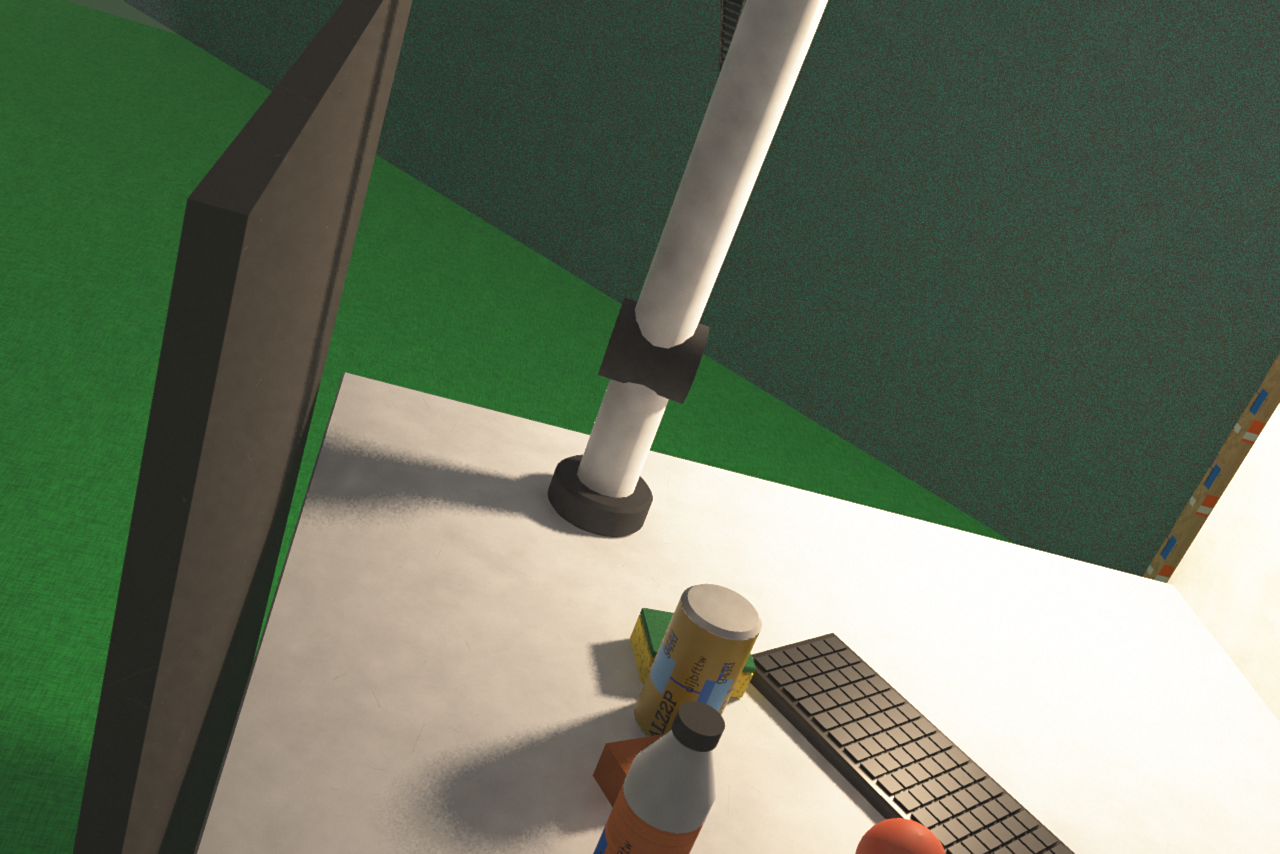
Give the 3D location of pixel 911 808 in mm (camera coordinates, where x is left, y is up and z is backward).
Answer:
(-215, -302, -985)

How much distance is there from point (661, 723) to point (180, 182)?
3.085 m

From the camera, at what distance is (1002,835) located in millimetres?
992

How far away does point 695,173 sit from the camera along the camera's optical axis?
3.458 ft

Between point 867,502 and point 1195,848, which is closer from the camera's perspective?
point 1195,848

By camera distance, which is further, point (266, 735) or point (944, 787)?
point (944, 787)

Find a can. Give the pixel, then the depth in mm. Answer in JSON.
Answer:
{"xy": [698, 655], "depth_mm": 934}

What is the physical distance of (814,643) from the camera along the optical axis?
1.147 metres

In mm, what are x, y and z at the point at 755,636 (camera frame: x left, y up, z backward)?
(-87, -158, -940)

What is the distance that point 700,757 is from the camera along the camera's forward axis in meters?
0.749

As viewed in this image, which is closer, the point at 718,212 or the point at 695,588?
the point at 695,588

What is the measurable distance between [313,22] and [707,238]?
3798mm

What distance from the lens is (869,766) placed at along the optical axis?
3.327 ft

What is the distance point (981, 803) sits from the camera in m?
1.024

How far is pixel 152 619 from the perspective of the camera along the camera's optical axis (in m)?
0.488

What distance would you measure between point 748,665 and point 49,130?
329.9 cm

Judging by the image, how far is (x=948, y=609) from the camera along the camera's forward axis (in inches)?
52.07

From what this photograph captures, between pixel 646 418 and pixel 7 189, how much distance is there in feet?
8.630
